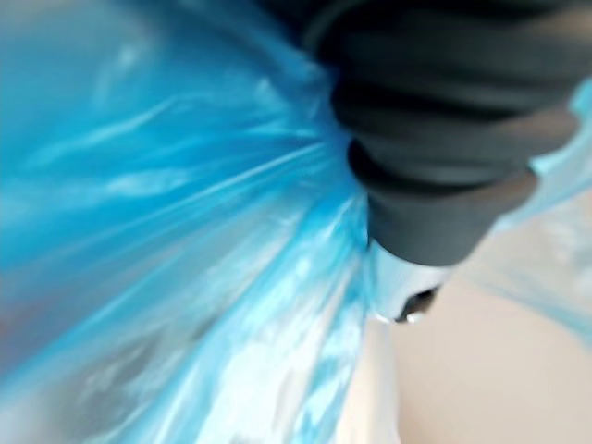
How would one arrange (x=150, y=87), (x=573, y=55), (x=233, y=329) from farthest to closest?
(x=233, y=329)
(x=150, y=87)
(x=573, y=55)

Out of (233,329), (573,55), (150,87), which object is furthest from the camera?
(233,329)

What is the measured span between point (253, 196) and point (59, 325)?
7.6cm

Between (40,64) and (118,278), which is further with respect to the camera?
(118,278)

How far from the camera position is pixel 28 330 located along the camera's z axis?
0.271 ft

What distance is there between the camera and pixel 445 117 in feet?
0.31

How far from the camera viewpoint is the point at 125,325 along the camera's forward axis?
10.0 centimetres

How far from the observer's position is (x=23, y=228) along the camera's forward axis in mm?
83

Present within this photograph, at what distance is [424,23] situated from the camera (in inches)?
3.53

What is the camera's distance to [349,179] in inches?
4.26

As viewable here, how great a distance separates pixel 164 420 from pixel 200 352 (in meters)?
0.03

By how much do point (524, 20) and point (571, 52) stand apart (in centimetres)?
1.9

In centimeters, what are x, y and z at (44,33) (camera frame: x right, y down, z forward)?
(-7.2, -5.4, 7.5)

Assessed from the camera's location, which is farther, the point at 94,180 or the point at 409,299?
the point at 409,299

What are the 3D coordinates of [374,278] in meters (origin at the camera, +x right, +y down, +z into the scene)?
(0.032, 0.023, 0.130)

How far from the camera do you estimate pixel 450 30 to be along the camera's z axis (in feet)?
0.28

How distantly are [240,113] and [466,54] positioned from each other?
0.08m

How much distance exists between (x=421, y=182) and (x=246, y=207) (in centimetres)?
6.6

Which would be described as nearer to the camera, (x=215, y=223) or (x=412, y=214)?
(x=412, y=214)

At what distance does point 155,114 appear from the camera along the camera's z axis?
0.314 ft

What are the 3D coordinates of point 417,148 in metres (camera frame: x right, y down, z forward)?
(0.031, -0.022, 0.077)

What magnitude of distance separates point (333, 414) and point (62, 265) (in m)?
0.16

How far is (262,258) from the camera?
119 millimetres
